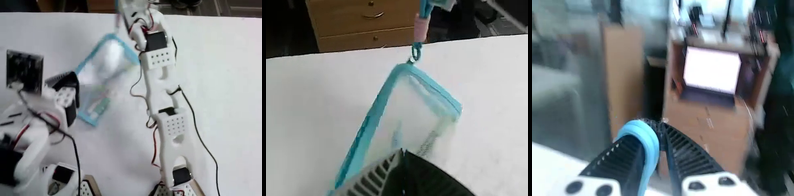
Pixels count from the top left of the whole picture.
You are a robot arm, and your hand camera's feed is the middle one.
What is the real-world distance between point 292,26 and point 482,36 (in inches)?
38.37

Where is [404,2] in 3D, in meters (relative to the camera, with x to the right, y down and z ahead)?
(0.030, -0.375, 1.168)

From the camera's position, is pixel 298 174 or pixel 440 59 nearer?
pixel 298 174

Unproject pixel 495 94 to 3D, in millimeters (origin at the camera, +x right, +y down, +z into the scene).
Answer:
(157, -5, 466)

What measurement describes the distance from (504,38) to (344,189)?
530 mm

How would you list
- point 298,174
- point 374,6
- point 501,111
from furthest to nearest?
1. point 374,6
2. point 501,111
3. point 298,174

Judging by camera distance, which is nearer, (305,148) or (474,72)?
(305,148)

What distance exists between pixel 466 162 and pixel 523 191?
0.076 m

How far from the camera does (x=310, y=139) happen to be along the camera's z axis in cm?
41.7

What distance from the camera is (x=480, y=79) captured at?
0.489 metres

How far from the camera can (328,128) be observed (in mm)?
428

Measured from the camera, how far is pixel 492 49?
541 mm

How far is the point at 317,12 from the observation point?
1.118m

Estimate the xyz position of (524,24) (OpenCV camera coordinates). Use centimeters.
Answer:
(7.4, -4.3, 16.8)

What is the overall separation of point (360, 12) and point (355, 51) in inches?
26.45

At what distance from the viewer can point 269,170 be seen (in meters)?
0.388

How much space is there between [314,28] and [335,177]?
896mm

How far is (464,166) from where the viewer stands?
1.270 ft

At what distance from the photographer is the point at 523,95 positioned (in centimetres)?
46.4

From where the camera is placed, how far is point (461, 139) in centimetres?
41.3

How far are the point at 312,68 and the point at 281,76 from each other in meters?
0.049

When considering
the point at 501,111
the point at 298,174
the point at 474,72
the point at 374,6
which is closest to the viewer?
the point at 298,174

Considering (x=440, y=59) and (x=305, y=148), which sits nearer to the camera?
(x=305, y=148)
